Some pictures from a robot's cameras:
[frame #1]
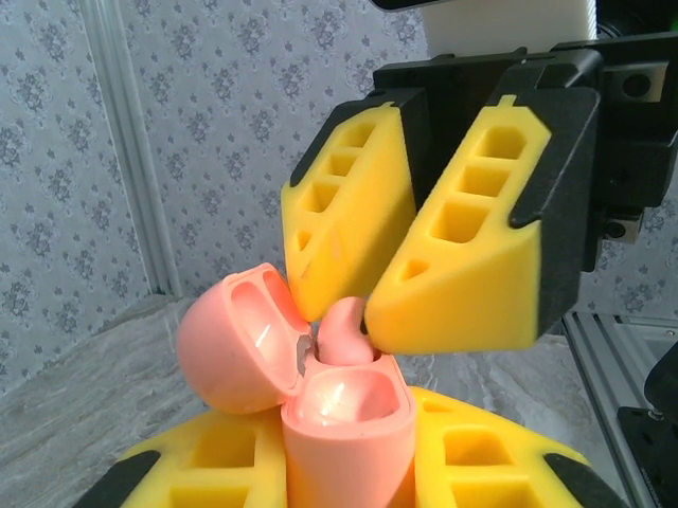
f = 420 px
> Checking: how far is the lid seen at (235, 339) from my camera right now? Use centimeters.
6.3 centimetres
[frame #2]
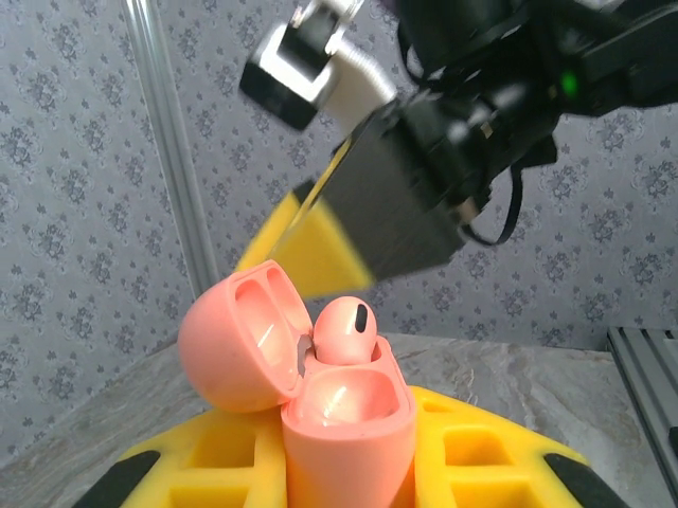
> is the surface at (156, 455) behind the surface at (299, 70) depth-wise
no
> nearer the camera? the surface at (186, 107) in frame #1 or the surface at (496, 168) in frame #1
the surface at (496, 168) in frame #1
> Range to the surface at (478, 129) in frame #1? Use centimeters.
9.6 centimetres
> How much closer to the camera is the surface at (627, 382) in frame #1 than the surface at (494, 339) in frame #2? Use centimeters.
20.4 centimetres
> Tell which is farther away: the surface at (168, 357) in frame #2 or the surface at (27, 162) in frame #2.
the surface at (168, 357) in frame #2
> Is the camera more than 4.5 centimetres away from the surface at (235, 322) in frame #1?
yes
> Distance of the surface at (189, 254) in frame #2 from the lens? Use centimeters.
82.2 centimetres
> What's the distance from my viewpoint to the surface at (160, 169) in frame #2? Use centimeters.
75.9 centimetres
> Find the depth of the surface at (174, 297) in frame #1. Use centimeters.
75.4 centimetres
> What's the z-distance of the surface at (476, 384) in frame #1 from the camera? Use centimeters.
50.2 centimetres
